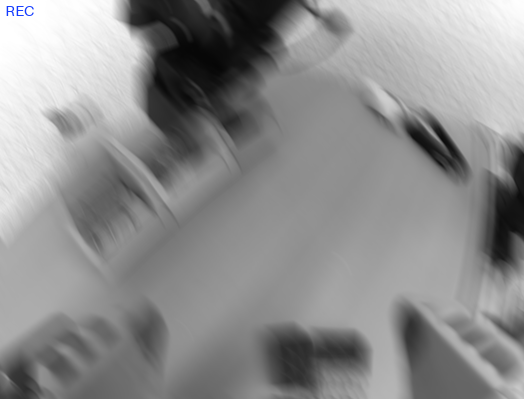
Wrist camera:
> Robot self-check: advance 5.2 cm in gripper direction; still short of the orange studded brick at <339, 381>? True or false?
False.
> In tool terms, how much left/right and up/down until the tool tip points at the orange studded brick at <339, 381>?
About 5.8 cm to the right and 16.5 cm down.
